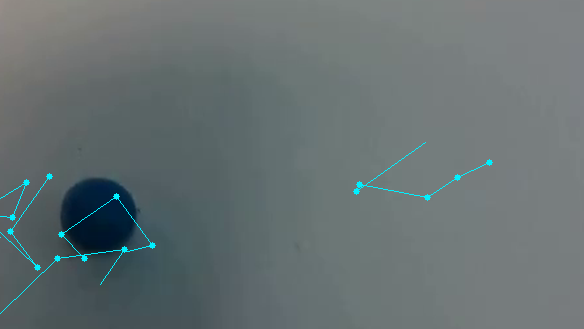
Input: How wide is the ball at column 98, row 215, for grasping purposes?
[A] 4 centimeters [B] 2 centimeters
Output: A
